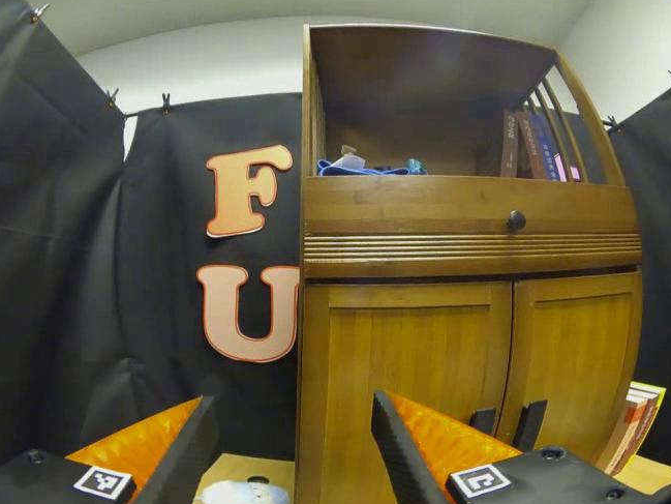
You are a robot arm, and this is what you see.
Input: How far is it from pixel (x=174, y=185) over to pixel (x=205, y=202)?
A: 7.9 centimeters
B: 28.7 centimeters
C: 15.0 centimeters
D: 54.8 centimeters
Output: C: 15.0 centimeters
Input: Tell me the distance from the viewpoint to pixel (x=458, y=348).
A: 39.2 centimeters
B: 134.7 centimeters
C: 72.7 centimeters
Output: A: 39.2 centimeters
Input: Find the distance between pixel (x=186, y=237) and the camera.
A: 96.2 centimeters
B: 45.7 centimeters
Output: A: 96.2 centimeters
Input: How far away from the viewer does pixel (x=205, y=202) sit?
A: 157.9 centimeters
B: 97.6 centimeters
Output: B: 97.6 centimeters
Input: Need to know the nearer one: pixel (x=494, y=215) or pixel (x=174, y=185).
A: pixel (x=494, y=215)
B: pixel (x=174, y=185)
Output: A: pixel (x=494, y=215)
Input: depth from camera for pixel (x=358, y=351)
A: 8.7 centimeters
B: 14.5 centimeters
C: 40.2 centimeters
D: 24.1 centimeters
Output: C: 40.2 centimeters
